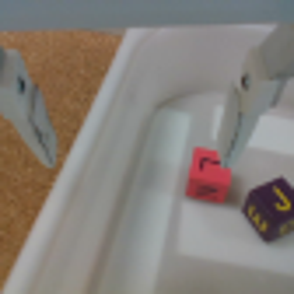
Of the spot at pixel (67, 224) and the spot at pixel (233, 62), the spot at pixel (67, 224) is higher.
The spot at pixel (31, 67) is 0 mm above the tabletop.
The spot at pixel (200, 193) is 16 mm above the tabletop.
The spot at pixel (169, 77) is 28 mm above the tabletop.
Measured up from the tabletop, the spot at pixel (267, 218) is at 37 mm.
